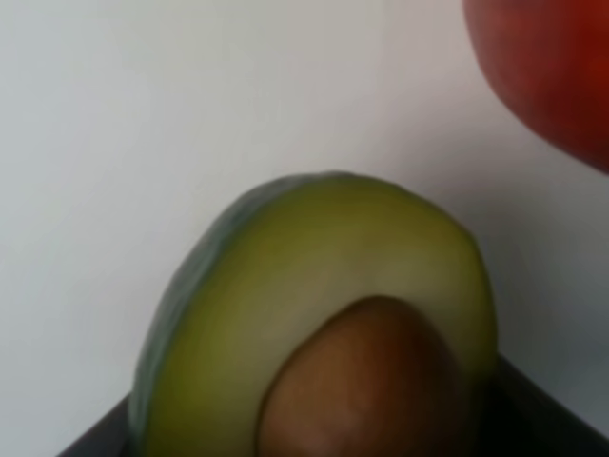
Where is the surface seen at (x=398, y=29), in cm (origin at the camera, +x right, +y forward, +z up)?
(2.0, 13.5, 4.7)

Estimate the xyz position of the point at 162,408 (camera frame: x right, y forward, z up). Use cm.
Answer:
(-2.0, 8.0, -2.4)

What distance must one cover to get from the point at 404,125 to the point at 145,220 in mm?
71

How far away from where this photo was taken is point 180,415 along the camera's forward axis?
0.259 ft

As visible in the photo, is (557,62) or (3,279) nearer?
(557,62)

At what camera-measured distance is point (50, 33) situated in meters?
0.139

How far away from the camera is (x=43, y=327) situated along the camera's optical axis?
0.163m

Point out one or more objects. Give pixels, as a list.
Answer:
- apple (552, 67)

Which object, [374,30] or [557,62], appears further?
[374,30]

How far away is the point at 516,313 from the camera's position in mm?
154

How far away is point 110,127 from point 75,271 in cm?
4.1

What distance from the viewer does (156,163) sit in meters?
0.147

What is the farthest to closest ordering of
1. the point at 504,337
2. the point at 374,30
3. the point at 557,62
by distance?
the point at 504,337 > the point at 374,30 > the point at 557,62

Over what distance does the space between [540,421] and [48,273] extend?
0.127 meters

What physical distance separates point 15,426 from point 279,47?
134 millimetres

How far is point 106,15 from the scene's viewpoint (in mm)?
137

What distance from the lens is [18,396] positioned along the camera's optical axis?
170 mm

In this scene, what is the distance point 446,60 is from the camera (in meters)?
0.136
